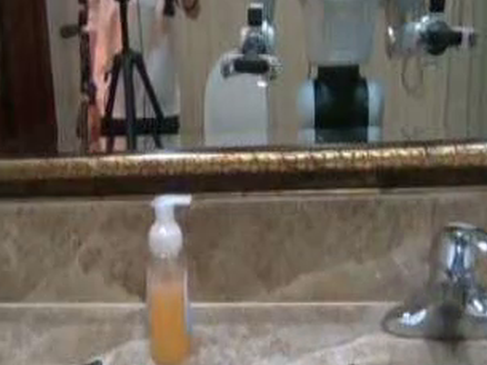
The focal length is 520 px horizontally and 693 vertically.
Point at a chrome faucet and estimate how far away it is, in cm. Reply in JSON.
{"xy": [446, 297], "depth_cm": 66.8}
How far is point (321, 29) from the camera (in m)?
0.797
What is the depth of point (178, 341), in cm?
68.3
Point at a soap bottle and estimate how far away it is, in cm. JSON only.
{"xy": [166, 268], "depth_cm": 68.2}
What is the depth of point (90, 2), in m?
1.903
